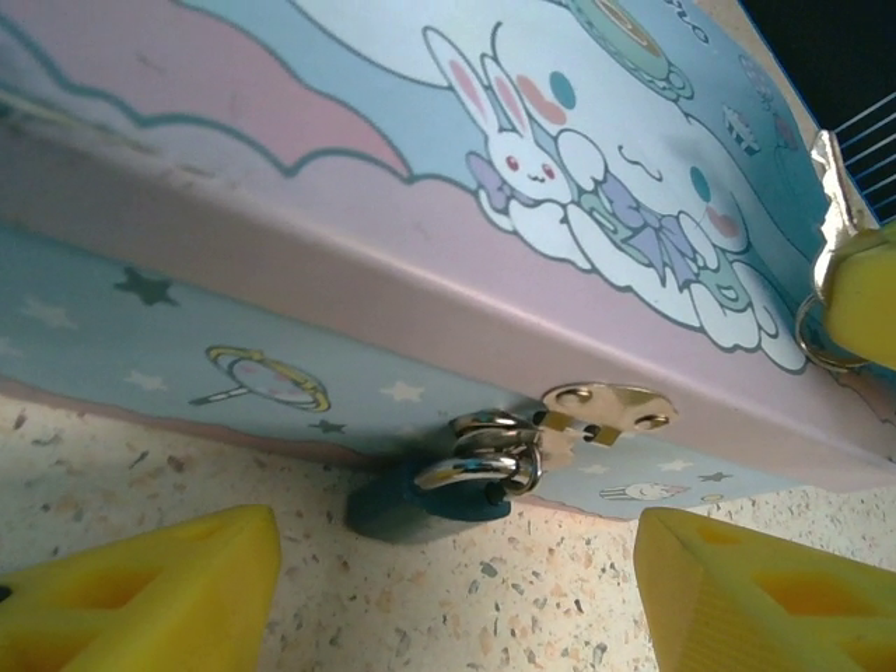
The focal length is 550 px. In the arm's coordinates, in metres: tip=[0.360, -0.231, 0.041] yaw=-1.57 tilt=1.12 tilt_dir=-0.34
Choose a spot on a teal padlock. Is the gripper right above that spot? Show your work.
Teal padlock: at (417, 504)
Where the gripper would land: (408, 549)
Error right in the picture ≈ -0.004 m
Error up in the picture ≈ 0.006 m
Picture right, in the arm's axes = (cos(yaw), sin(yaw)) = (cos(-1.57), sin(-1.57)) = (0.001, -1.000)
Picture up, in the arm's axes = (-sin(yaw), cos(yaw)) = (1.000, 0.001)
Move = error right · picture right + error up · picture up = -0.004 · (0.001, -1.000) + 0.006 · (1.000, 0.001) = (0.006, 0.004) m
New position = tip + move = (0.360, -0.231) + (0.006, 0.004) = (0.366, -0.227) m
Length of the move = √(0.006² + 0.004²) = 0.007 m
Lined up (within 0.02 m)? 0.007 < 0.02, so yes
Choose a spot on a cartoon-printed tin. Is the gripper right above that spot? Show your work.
Cartoon-printed tin: at (420, 182)
Where the gripper would land: (408, 549)
Error right in the picture ≈ -0.034 m (as if seen from straight overhead; perspective puts the point's pixel right of the landing spot)
Error up in the picture ≈ 0.026 m
Picture right, in the arm's axes = (cos(yaw), sin(yaw)) = (cos(-1.57), sin(-1.57)) = (0.001, -1.000)
Picture up, in the arm's axes = (-sin(yaw), cos(yaw)) = (1.000, 0.001)
Move = error right · picture right + error up · picture up = -0.034 · (0.001, -1.000) + 0.026 · (1.000, 0.001) = (0.026, 0.034) m
New position = tip + move = (0.360, -0.231) + (0.026, 0.034) = (0.386, -0.197) m
Length of the move = √(0.026² + 0.034²) = 0.043 m
Lined up (within 0.02 m)? 0.043 ≥ 0.02, so no
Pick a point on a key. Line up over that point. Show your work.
Key: at (837, 196)
Where the gripper would land: (408, 549)
Error right in the picture ≈ 0.032 m
Error up in the picture ≈ 0.046 m
Picture right, in the arm's axes = (cos(yaw), sin(yaw)) = (cos(-1.57), sin(-1.57)) = (0.001, -1.000)
Picture up, in the arm's axes = (-sin(yaw), cos(yaw)) = (1.000, 0.001)
Move = error right · picture right + error up · picture up = 0.032 · (0.001, -1.000) + 0.046 · (1.000, 0.001) = (0.046, -0.032) m
New position = tip + move = (0.360, -0.231) + (0.046, -0.032) = (0.406, -0.263) m
Length of the move = √(0.046² + (-0.032)²) = 0.056 m
Lined up before moving (within 0.02 m)? 0.056 ≥ 0.02, so no
